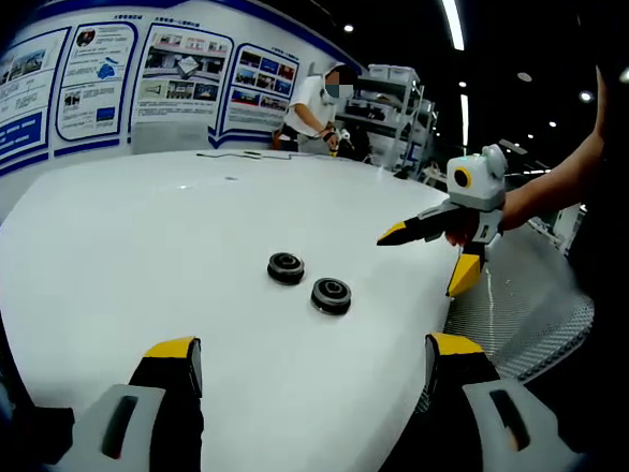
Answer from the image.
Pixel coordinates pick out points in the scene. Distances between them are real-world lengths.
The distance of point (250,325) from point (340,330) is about 3.4 inches.
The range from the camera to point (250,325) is 7.6 inches.
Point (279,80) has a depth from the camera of 89.9 inches.
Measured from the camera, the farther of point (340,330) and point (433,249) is point (433,249).
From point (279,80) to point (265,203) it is 101.5 inches.
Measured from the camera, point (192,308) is 7.4 inches away.
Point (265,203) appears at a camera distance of 18.9 inches.
